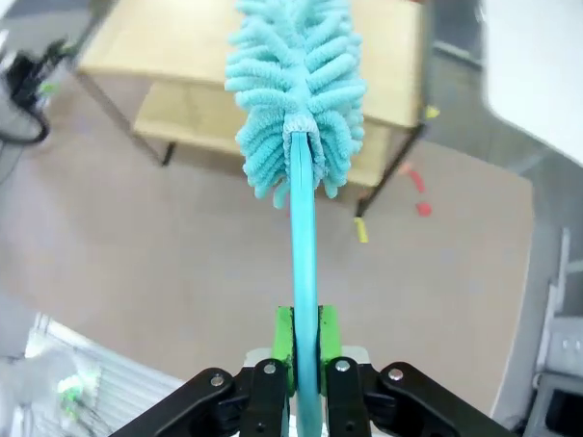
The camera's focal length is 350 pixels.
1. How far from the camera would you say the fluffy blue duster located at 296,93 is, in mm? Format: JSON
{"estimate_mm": 141}
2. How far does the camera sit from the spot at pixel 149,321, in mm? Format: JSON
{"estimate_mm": 622}
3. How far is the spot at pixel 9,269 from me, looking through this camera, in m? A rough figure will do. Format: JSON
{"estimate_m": 0.67}
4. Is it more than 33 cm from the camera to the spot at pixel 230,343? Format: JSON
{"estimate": true}
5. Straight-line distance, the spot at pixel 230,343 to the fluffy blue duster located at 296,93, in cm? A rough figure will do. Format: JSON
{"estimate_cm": 55}
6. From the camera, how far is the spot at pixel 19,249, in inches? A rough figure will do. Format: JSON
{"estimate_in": 27}
